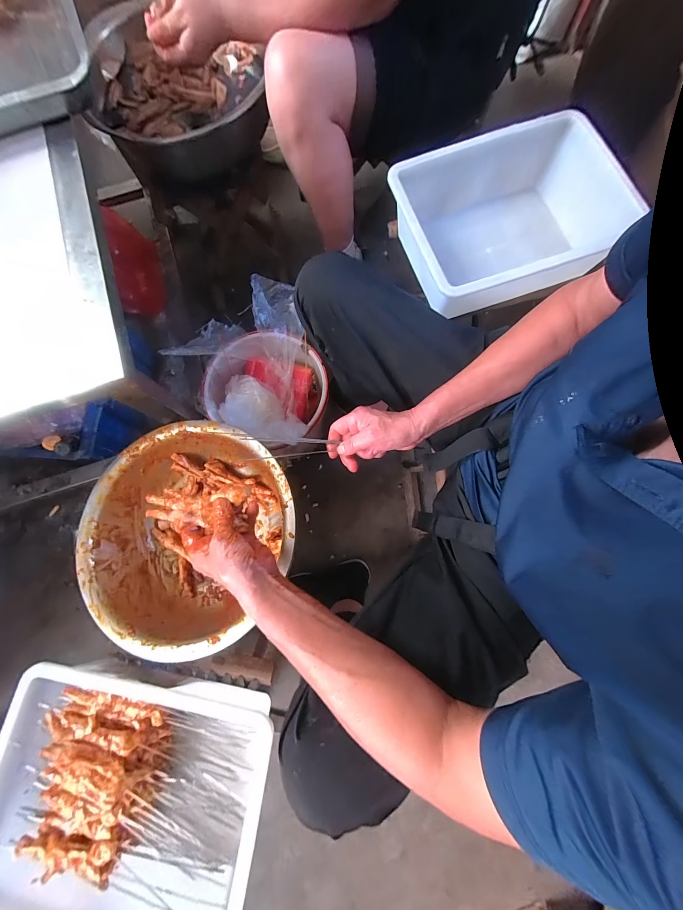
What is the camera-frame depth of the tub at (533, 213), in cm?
55.4
